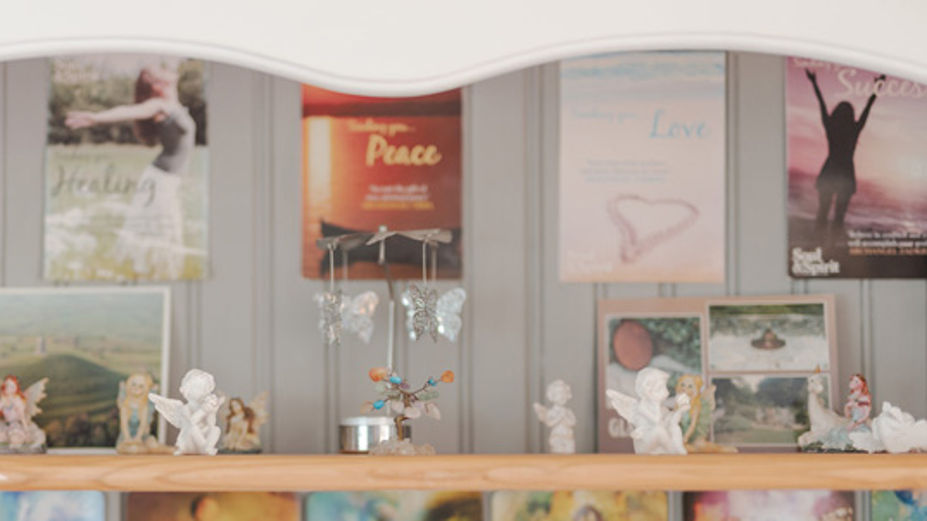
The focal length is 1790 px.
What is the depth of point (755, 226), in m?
1.010
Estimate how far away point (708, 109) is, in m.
1.013
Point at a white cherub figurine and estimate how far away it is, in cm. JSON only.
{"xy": [653, 414], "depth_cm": 91.3}
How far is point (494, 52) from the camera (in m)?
0.822
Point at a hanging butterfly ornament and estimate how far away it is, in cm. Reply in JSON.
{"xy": [430, 299], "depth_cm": 95.5}
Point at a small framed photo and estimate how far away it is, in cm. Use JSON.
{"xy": [44, 349], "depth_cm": 100.9}
